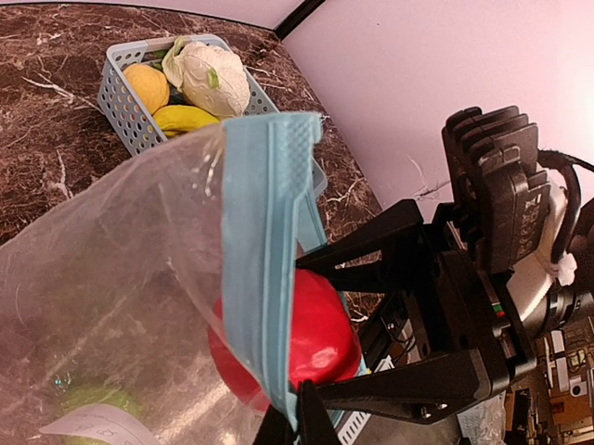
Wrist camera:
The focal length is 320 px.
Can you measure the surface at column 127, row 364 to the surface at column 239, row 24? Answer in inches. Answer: approx. 28.8 inches
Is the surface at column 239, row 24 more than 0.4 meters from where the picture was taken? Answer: yes
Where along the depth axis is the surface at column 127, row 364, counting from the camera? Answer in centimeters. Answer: approx. 25.9 centimeters
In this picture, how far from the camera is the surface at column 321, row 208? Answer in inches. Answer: approx. 22.9 inches
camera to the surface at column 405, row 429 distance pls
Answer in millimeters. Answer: approx. 496 millimeters
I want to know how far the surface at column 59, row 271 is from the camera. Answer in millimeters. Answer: approx. 246 millimeters
